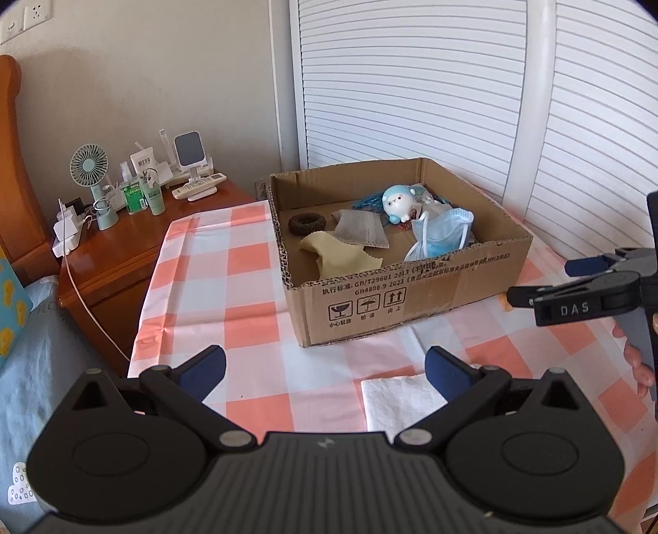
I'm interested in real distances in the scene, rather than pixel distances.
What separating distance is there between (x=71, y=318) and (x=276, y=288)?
509mm

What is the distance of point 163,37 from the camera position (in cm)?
57.5

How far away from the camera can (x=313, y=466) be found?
0.171ft

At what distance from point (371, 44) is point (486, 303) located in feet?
2.12

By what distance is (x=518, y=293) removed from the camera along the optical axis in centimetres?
21.9

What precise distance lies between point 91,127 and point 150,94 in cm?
19.7

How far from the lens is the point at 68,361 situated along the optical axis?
0.39 metres

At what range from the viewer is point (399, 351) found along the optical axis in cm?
26.8

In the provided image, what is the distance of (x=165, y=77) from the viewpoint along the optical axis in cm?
65.6

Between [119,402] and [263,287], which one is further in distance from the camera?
[263,287]

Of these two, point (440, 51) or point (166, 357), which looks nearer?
point (166, 357)

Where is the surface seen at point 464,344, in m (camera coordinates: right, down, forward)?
(0.134, 0.066, 0.267)

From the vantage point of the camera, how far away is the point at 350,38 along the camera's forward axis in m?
0.61

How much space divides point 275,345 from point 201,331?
0.08 meters

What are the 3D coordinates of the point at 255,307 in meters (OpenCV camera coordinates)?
(-0.073, 0.033, 0.319)

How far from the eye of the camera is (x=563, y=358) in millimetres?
232

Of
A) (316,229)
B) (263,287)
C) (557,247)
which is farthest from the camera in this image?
(557,247)
